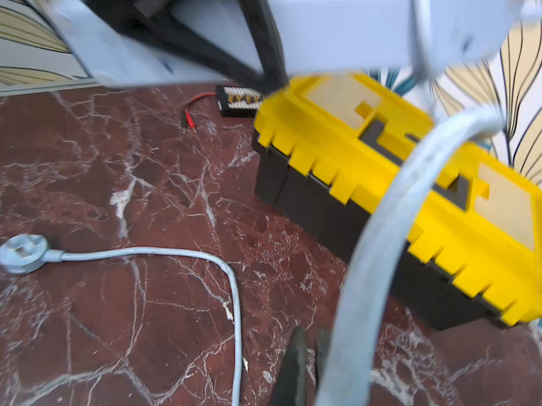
| measured depth of point [390, 44] | 130 mm |
| straight-line distance point [190, 67] to point [284, 333] | 286 mm |
| sensor-to-point [521, 362] distance | 362 mm |
| point [203, 306] camera range | 332 mm |
| greater camera distance (point [454, 399], point [190, 67]) | point [454, 399] |
| estimated depth of point [284, 333] | 331 mm |
| point [524, 377] depth estimate | 350 mm |
